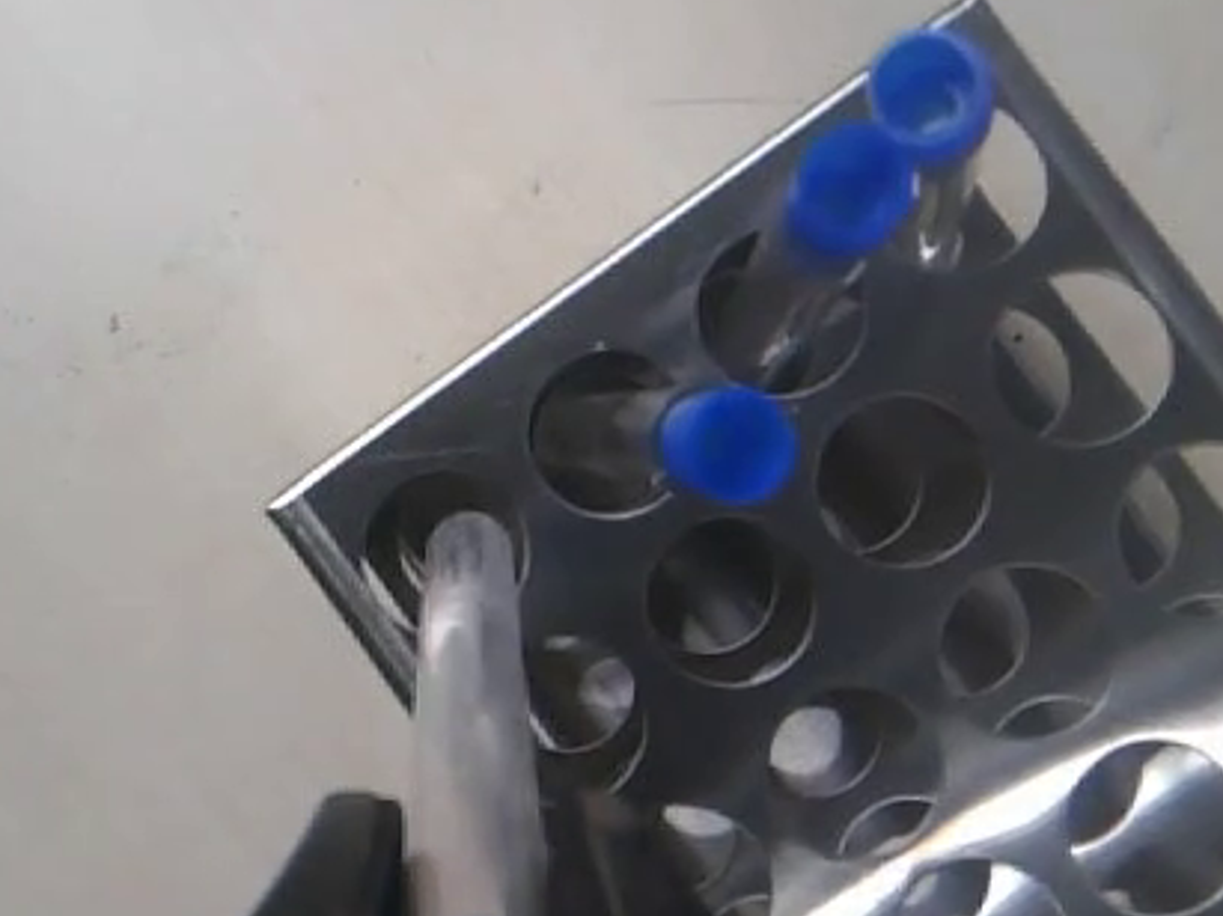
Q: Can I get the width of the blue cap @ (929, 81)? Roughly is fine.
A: Around 12 millimeters, I'd say.
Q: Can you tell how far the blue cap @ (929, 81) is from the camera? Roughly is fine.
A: It's roughly 150 millimeters from the lens.
